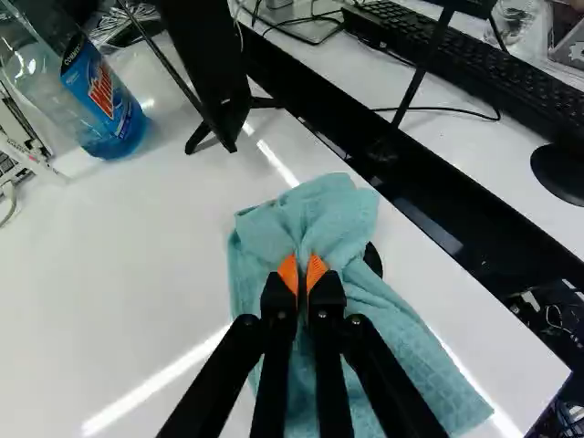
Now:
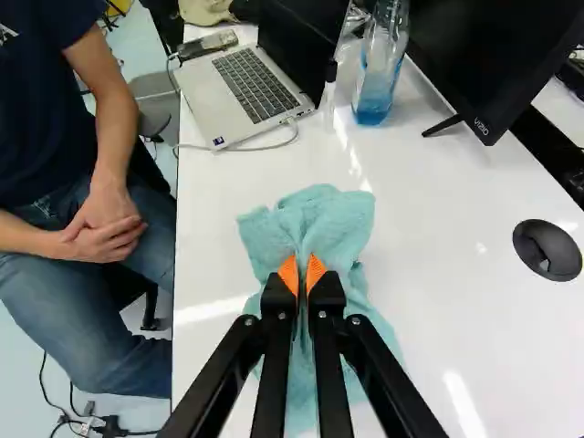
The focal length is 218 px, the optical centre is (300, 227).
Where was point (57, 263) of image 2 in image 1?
out of view
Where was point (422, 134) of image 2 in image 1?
[186, 150]
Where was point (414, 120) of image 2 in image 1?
[180, 134]
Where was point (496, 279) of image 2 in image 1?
hidden
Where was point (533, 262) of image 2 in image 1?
hidden
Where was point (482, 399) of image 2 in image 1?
out of view
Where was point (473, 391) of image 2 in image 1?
out of view
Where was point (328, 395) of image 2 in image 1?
on the gripper
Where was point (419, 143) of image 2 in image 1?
[182, 164]
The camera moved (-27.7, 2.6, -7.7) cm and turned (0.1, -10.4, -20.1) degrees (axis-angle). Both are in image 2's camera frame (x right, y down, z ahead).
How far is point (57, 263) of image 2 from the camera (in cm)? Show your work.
In image 1: out of view, so can't triangulate
Depth by eye ≈ 48.4 cm
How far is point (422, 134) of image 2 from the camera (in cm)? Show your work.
In image 1: (186, 150)
Lens distortion: small
Without the rotation = (186, 150) rotated by (-0.1, 10.4, 20.1) degrees = (262, 129)
Disparity in x = 262 − 422 = -160 px
Pixels from centre = 262 − 300 = -38 px
Depth = (focal length × move right − pixels from centre × move ahead) / disparity = (218 × (-27.7) − (-38) × (-7.7)) / (-160) = (-6038.6 − 292.6) / (-160) = -6331.2 / (-160) = 39.6 cm
